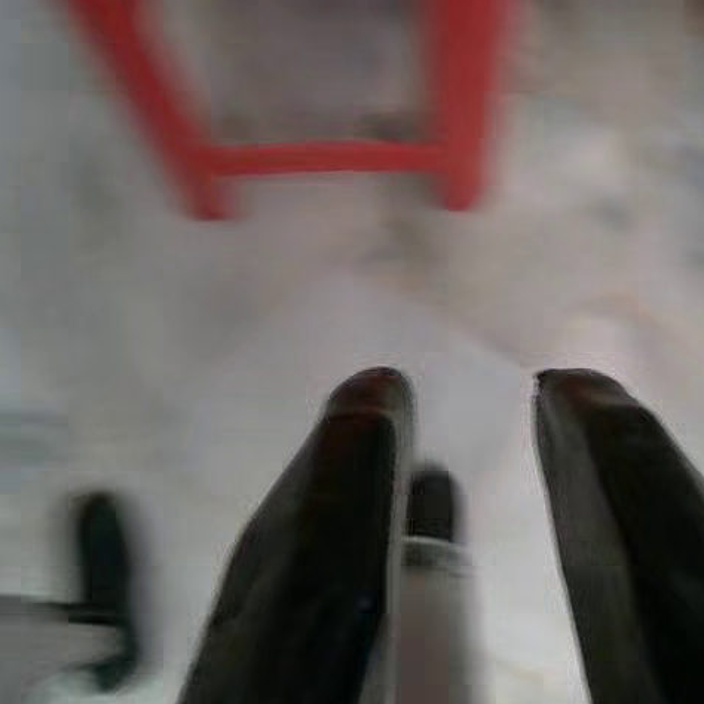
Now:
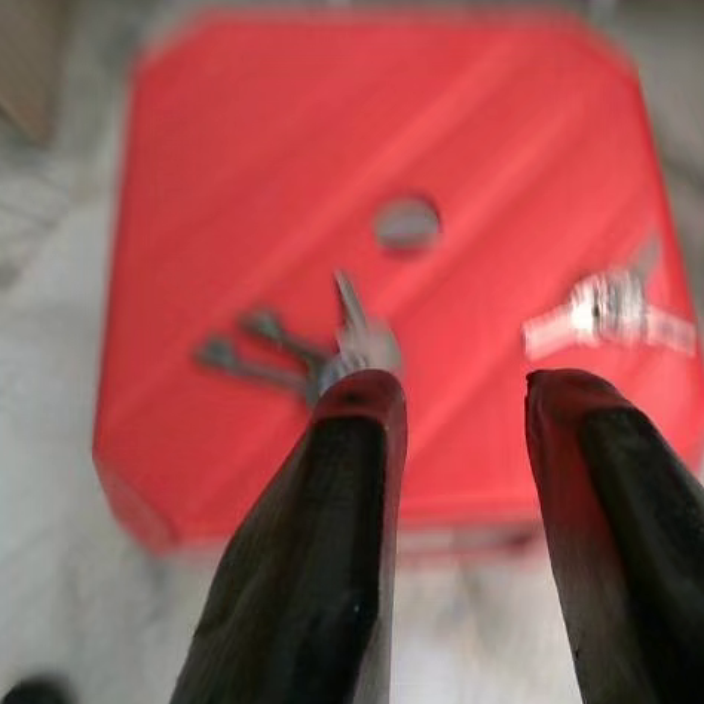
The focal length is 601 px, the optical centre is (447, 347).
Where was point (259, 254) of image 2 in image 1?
out of view
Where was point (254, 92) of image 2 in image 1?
out of view
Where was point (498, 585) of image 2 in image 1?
[424, 229]
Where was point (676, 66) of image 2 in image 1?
out of view
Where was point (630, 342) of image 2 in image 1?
out of view
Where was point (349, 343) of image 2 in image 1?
out of view
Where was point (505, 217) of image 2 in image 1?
out of view
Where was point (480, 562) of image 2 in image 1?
[407, 207]
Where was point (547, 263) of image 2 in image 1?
out of view
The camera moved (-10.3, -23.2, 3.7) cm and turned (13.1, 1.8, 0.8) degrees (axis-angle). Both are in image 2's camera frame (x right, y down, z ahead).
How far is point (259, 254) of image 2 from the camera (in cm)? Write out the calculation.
Same point in image 1: out of view, so can't triangulate
Depth: about 26.7 cm
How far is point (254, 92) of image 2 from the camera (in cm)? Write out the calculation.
Same point in image 1: out of view, so can't triangulate
Depth: about 29.6 cm
